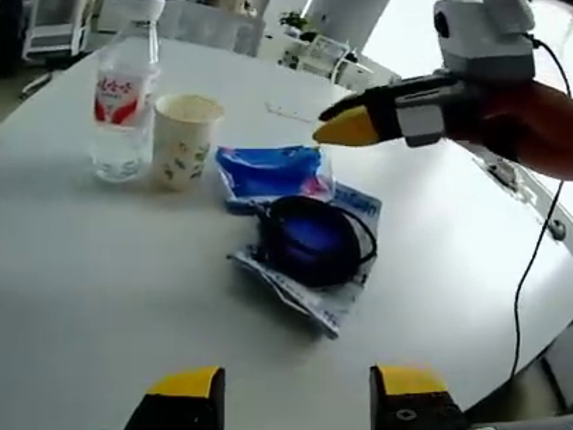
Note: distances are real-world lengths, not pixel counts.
Can you estimate how far the point at x=125, y=399 is from the point at x=75, y=239? Approx. 5.1 inches
What's the depth to the point at x=363, y=128? Approx. 8.1 inches
Work out how far the point at x=201, y=201 is from the camera's viewpoint. Approx. 11.0 inches
